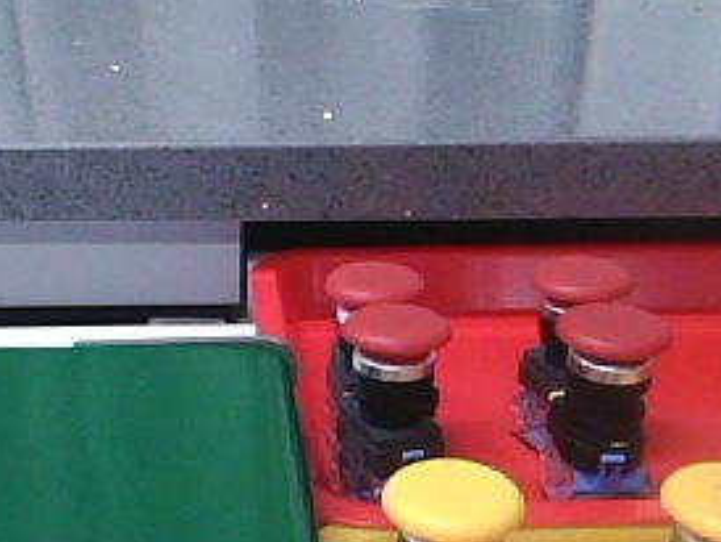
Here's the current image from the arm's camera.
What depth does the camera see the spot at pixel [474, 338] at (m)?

Its depth is about 0.637 m.

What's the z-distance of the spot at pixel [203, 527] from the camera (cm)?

The camera is 35.3 cm from the spot at pixel [203, 527].

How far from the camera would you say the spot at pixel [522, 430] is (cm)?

About 54.6 cm.

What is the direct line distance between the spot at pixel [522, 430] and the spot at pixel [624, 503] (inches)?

Roughly 3.9 in in a straight line.

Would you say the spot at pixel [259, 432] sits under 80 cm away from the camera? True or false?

true

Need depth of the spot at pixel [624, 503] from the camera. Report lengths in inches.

17.8 in.

